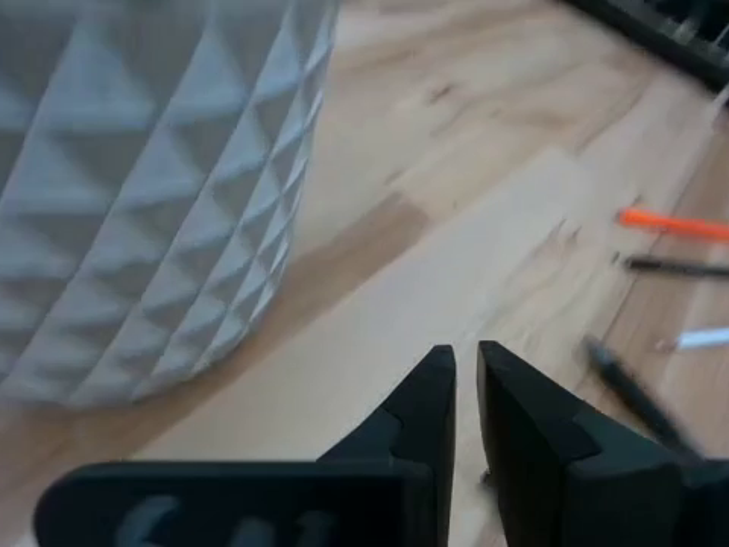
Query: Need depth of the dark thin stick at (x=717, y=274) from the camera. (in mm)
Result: 286mm
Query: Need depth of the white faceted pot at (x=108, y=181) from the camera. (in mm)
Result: 92mm
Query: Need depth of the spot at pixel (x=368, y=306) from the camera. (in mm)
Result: 209mm
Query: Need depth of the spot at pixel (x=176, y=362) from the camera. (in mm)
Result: 151mm
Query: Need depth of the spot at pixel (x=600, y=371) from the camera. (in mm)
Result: 211mm
